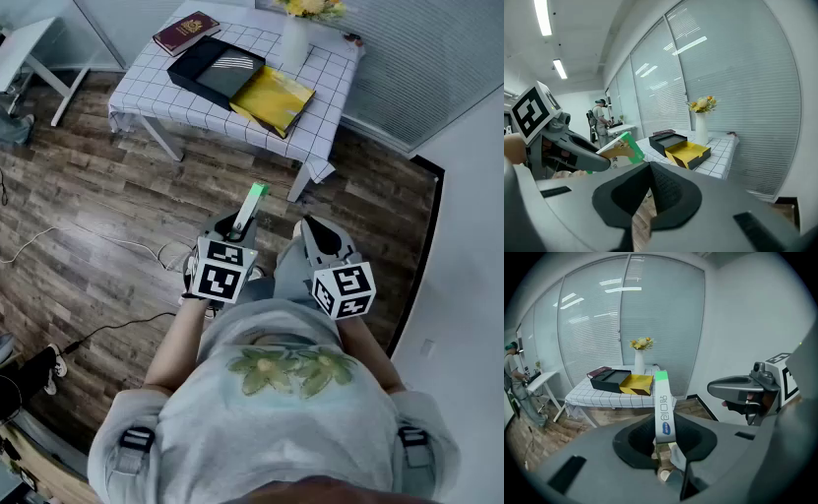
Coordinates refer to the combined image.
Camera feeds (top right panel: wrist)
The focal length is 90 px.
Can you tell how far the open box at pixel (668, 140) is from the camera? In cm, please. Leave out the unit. 67.4
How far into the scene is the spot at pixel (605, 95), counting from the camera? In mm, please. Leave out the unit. 3605
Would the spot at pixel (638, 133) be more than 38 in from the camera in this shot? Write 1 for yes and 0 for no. 1
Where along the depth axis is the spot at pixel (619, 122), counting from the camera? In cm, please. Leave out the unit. 264.9
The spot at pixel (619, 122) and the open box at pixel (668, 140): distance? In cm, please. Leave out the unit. 242.0
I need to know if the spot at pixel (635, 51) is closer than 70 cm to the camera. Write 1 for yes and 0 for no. 0
